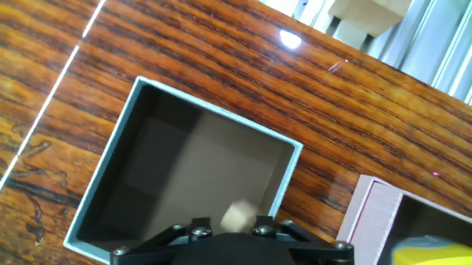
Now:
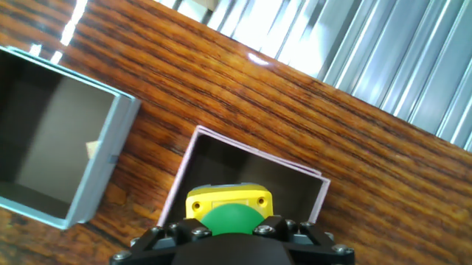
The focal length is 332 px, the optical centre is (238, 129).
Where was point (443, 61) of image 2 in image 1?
out of view
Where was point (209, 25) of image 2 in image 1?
[369, 53]
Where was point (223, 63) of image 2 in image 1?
[386, 98]
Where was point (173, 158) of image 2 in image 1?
[326, 211]
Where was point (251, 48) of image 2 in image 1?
[419, 81]
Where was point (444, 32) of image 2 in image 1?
out of view
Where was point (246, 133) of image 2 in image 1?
[413, 183]
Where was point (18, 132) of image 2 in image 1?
[149, 178]
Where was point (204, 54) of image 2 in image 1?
[364, 88]
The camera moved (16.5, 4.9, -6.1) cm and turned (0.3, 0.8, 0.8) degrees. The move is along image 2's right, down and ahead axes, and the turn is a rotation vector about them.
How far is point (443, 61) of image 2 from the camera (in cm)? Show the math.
Match in image 1: out of view, so can't triangulate
Depth ≈ 41.4 cm
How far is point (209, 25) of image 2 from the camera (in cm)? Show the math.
Match in image 1: (369, 53)
Lens distortion: small
Without the rotation = (369, 53) rotated by (-0.3, -0.8, -0.8) degrees = (362, 53)
Disparity in x = 362 - 209 = 153 px
Pixels from centre = 362 - 238 = 124 px
Depth = (focal length * move right - pixels from centre * move ahead) / disparity = (332 * 16.5 - 124 * (-6.1)) / 153 = (5478 - (-756.4)) / 153 = 6234.4 / 153 = 40.7 cm
